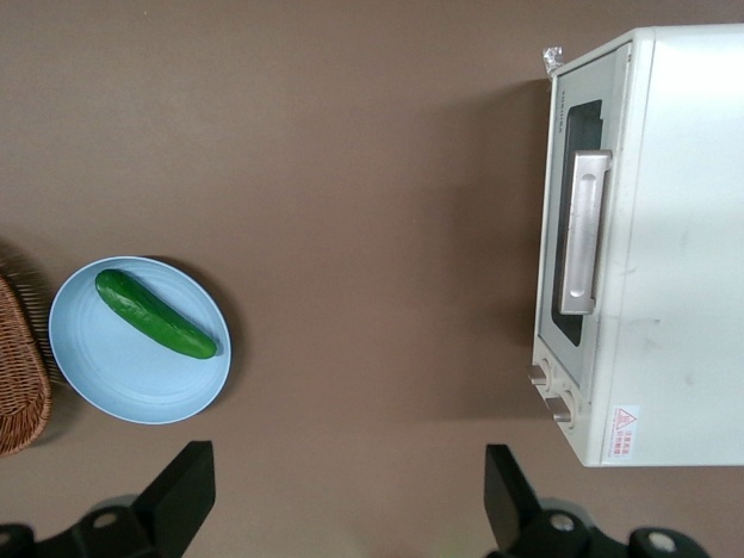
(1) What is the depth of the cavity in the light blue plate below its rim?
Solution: 1.7 centimetres
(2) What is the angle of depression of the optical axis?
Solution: 75°
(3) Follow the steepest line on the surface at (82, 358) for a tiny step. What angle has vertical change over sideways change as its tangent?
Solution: 21°
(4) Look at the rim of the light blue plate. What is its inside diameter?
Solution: 21.1 centimetres
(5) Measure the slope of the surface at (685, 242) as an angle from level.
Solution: 2°
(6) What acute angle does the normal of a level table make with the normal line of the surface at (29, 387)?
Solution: 9°
